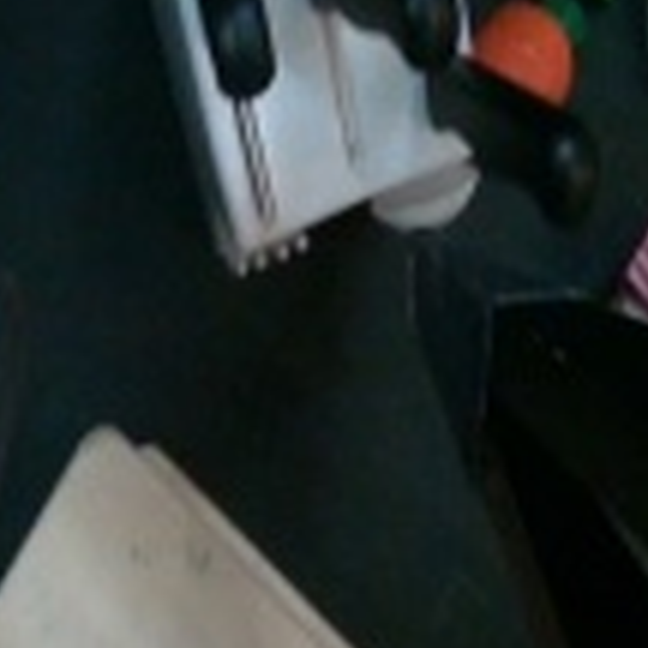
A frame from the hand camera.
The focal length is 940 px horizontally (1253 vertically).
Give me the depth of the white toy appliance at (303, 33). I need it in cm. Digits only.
24.1
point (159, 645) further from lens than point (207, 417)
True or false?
False
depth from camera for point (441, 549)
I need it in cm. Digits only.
35.7
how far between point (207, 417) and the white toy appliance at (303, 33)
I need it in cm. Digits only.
14.6
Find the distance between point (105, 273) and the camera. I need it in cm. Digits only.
35.9
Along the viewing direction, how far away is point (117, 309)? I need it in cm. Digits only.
35.7
